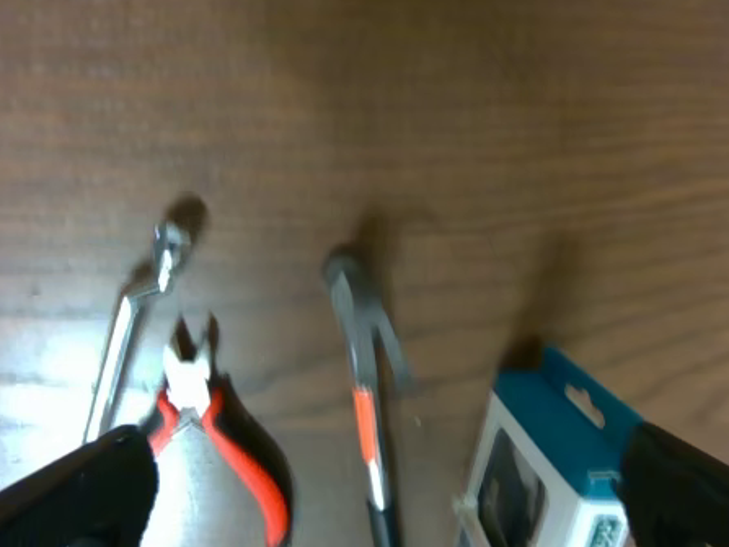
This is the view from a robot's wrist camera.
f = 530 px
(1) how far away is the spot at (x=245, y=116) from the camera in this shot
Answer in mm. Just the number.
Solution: 189
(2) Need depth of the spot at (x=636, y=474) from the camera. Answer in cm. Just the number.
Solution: 8.9
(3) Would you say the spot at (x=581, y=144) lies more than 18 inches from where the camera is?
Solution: No
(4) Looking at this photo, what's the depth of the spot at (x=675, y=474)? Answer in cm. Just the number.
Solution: 7.7
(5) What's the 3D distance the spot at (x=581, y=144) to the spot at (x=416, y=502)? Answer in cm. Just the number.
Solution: 17.5
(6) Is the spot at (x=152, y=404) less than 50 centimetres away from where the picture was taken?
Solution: Yes
